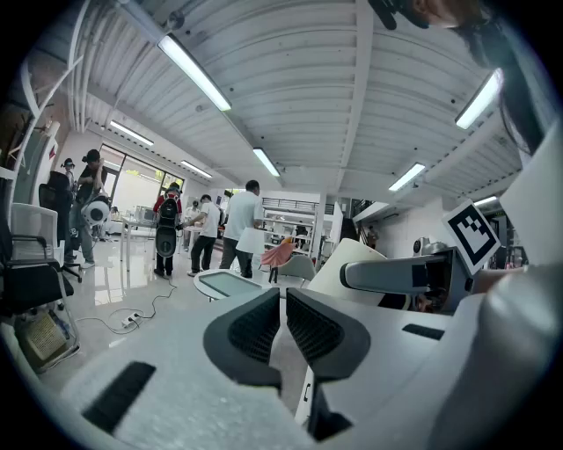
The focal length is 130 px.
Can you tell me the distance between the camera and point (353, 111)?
1302 millimetres

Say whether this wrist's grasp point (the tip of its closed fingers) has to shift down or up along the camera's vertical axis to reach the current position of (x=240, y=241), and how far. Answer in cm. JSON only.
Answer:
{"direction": "down", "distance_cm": 6.8}

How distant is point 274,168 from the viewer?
3.035m

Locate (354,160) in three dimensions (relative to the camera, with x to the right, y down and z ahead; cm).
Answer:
(164.5, -145.0, 261.8)

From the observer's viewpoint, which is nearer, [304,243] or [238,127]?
[238,127]

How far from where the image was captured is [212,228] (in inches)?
85.55

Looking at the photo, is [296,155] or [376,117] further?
[296,155]

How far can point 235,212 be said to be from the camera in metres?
1.642

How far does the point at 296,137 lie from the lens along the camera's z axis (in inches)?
91.63

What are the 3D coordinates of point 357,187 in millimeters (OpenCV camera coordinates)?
(2459, -1200, 3915)

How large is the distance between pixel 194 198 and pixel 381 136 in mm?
6028

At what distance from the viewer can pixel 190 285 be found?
66.50 inches

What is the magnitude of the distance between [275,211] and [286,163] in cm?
165.7

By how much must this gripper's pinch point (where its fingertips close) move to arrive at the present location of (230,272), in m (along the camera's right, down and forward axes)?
(-0.392, 0.299, 0.804)

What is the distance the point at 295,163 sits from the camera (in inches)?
129.98

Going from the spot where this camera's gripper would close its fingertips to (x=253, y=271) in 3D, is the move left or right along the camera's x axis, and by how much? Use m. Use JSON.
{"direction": "left", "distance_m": 0.203}

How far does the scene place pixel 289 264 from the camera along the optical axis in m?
1.591

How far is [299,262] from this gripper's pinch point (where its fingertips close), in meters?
1.573

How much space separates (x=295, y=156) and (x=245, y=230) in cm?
273.1

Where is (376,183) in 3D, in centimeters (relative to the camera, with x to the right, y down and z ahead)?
(278.2, -121.1, 333.1)

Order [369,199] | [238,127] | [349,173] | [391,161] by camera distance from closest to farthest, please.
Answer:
[238,127]
[391,161]
[349,173]
[369,199]

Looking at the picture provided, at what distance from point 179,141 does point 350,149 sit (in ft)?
12.822

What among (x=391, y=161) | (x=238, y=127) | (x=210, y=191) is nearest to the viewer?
(x=238, y=127)

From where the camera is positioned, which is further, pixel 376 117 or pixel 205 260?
pixel 205 260

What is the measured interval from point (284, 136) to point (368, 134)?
155.3 centimetres

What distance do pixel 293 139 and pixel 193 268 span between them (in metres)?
3.112

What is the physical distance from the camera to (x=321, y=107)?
5.065 ft
